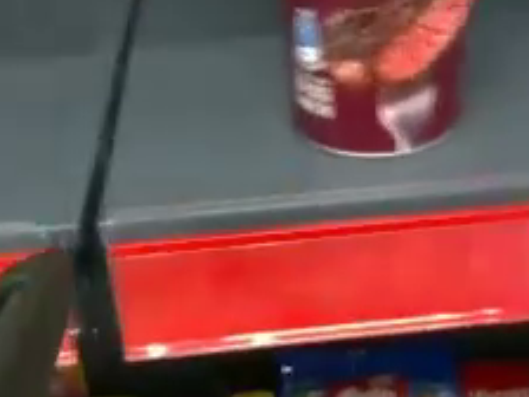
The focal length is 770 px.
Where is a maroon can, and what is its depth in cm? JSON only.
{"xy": [376, 17], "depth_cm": 24.7}
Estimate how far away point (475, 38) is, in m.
0.35
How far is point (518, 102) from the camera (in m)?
0.31
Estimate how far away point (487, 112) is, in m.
0.30
